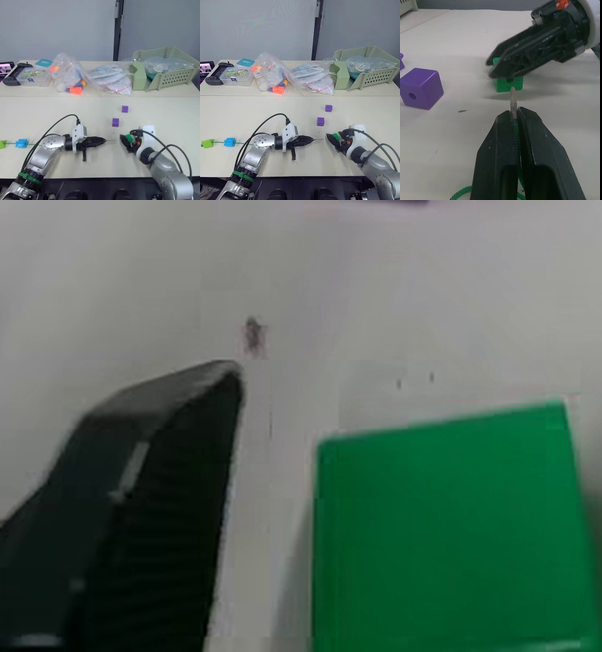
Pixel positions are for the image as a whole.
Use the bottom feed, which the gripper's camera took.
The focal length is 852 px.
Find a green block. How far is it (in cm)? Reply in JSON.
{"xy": [456, 553], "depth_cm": 9.0}
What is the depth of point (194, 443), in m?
0.09
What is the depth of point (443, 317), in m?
0.14
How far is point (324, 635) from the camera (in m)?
0.09
